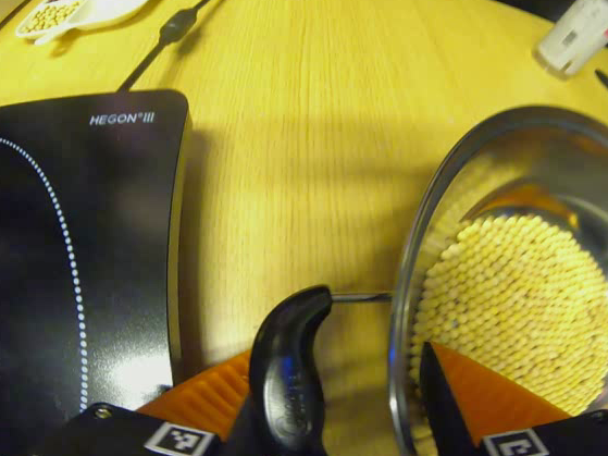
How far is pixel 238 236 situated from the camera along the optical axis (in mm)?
177

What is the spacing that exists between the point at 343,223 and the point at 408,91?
13.4cm

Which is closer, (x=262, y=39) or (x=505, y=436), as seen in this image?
(x=505, y=436)

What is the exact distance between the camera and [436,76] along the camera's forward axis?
245 millimetres

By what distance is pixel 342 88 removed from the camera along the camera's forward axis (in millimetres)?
224

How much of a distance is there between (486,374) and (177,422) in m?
0.11

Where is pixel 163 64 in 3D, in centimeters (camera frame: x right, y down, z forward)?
(-10.8, -13.1, 21.4)

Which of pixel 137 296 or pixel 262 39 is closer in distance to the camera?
pixel 137 296

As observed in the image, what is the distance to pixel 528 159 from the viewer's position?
0.486 feet

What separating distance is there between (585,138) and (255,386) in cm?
20.5

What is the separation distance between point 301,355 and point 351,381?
0.06 meters

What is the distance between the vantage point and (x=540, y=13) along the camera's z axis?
33.6 centimetres

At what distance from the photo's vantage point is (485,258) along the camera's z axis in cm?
16.6

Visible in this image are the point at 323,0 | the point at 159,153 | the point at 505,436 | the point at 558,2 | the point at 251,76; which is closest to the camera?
the point at 505,436

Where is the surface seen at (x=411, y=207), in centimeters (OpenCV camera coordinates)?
(6.3, -1.4, 19.6)

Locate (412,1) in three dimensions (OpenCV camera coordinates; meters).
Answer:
(0.108, -0.282, 0.290)

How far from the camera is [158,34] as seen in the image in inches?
8.86

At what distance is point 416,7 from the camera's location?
0.29m

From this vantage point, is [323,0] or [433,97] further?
[323,0]

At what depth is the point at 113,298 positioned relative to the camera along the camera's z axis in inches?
4.38

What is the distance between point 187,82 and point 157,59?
0.04 metres

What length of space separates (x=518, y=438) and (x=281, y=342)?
3.24 inches

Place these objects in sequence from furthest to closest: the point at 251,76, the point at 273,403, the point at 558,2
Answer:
the point at 558,2 → the point at 251,76 → the point at 273,403
